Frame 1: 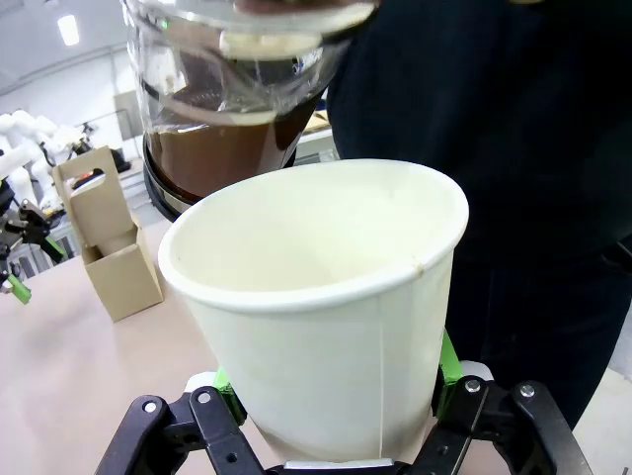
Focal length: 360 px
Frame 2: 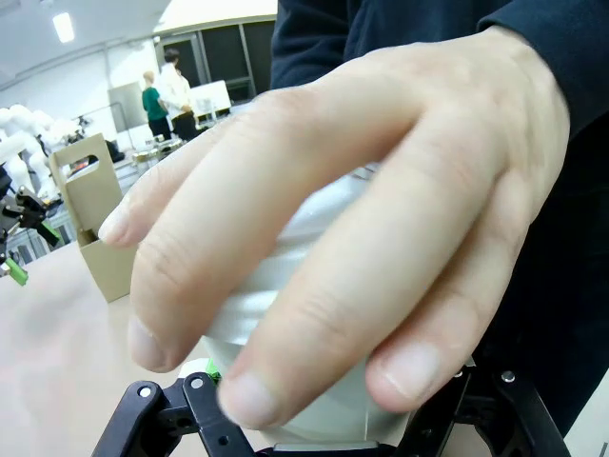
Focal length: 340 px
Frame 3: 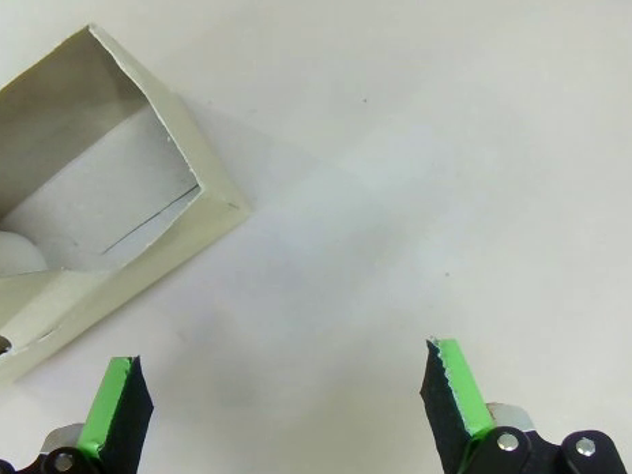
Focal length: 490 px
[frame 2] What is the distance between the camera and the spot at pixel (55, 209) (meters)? That's 1.8 metres.
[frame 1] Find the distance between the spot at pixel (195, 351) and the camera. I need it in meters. 0.4 metres or so.
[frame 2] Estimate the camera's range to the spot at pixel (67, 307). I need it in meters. 0.4 metres, roughly.
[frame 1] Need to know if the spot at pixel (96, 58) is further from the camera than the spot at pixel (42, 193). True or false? true
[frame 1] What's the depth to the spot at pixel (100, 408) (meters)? 0.3 metres.
